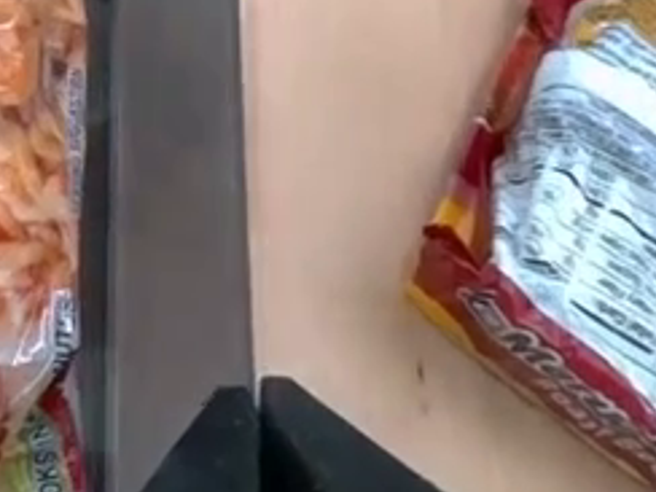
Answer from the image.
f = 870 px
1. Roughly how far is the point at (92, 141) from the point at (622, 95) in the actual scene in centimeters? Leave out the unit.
11
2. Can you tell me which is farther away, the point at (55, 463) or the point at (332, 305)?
point at (332, 305)
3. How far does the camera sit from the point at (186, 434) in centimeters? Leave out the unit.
9
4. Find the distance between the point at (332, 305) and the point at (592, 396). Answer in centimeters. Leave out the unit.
5
